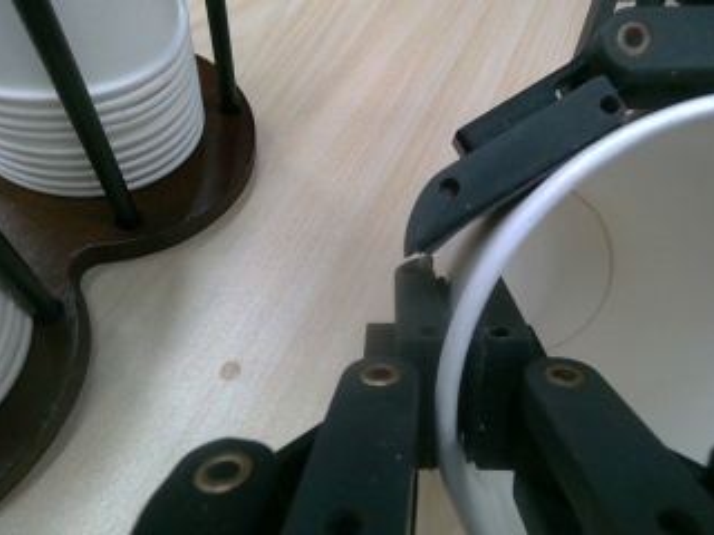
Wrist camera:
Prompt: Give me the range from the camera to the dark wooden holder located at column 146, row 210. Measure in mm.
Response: 174

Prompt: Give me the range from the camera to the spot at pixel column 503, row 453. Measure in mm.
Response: 72

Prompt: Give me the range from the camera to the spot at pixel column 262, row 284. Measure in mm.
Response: 178

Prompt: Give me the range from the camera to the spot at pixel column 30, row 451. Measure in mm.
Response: 135

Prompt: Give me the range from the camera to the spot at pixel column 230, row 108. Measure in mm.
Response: 201

